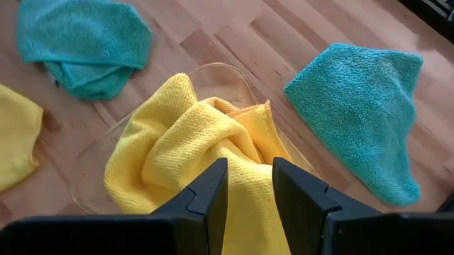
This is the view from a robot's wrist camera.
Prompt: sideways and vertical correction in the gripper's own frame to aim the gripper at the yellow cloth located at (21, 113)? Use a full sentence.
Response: Move the gripper 27.9 cm to the left and 2.9 cm down.

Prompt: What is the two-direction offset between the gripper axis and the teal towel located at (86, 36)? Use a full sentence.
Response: The alignment correction needed for the teal towel located at (86, 36) in the gripper's frame is 20.0 cm to the left and 6.4 cm up.

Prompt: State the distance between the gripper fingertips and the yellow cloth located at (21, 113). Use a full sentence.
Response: Right now, the yellow cloth located at (21, 113) is 33.5 cm from the gripper tips.

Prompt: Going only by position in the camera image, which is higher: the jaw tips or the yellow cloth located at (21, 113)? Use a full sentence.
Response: The yellow cloth located at (21, 113) is higher in the camera image.

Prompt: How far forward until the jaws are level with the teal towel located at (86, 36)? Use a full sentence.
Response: The fingertips would draw even with the teal towel located at (86, 36) after a forward move of 22.3 cm.

